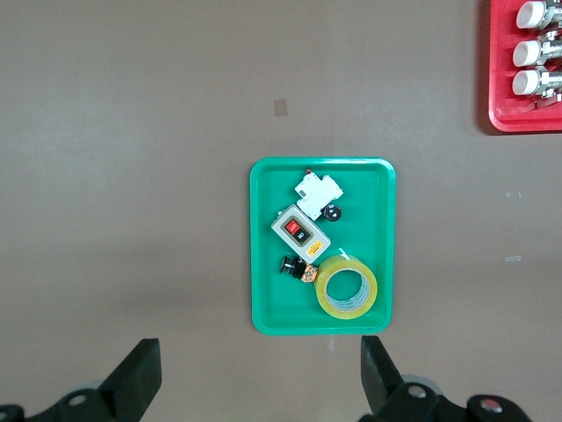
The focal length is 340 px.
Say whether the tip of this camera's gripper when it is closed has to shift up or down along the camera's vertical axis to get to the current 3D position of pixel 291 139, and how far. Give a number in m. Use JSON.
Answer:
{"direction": "up", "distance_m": 0.200}

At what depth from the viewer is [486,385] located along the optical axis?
2.280 feet

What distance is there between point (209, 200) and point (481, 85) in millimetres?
547

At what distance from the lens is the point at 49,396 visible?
26.23 inches

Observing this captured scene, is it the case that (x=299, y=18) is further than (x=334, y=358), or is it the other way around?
(x=334, y=358)

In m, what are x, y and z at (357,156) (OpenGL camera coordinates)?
(0.137, 0.109, -0.632)

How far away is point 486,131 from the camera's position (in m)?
0.634

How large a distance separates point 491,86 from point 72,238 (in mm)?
816

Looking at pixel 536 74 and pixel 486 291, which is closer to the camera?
pixel 536 74

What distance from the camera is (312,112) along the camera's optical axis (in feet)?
2.032

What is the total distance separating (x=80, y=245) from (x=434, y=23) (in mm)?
768

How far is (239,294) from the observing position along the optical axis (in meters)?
0.655

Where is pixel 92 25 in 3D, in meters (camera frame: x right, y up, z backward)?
(-0.334, 0.332, -0.589)

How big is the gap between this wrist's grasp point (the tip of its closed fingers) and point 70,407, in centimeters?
8.3

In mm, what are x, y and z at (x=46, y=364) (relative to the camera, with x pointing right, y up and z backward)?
(-464, -292, -658)

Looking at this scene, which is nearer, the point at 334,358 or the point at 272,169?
the point at 272,169

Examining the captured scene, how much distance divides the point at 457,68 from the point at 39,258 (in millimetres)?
852

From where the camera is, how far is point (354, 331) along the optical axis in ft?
2.122

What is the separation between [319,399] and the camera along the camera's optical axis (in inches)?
27.05

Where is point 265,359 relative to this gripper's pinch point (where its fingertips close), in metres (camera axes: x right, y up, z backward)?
(-0.026, -0.224, -0.508)

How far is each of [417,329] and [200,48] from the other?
67.1 centimetres

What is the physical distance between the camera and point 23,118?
604 millimetres

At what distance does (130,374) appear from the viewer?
0.398 ft

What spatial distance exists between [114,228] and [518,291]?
0.796 meters

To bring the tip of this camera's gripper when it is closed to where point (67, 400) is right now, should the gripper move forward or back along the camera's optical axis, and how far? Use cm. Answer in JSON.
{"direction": "back", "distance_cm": 6.1}
